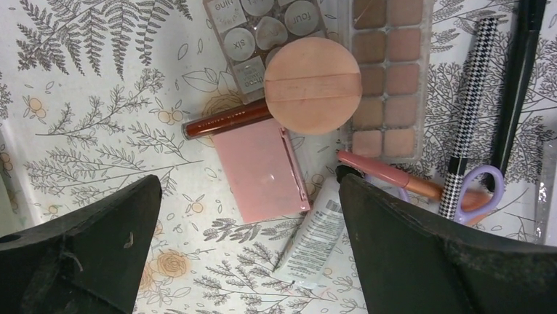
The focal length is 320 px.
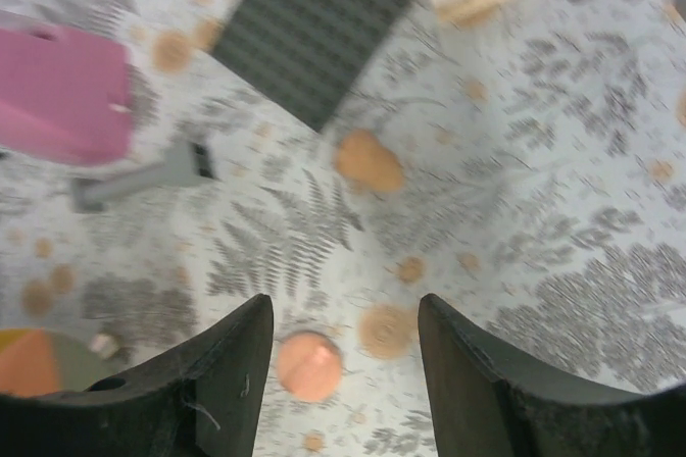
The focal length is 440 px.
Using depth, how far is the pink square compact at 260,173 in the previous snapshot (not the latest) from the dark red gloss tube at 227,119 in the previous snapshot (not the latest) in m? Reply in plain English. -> It's about 0.045 metres.
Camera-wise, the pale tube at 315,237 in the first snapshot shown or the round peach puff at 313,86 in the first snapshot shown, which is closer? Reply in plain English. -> The round peach puff is nearer.
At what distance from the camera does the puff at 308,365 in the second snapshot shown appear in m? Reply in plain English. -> I'd say 0.366 metres.
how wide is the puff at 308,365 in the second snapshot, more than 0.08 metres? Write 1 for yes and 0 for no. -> 0
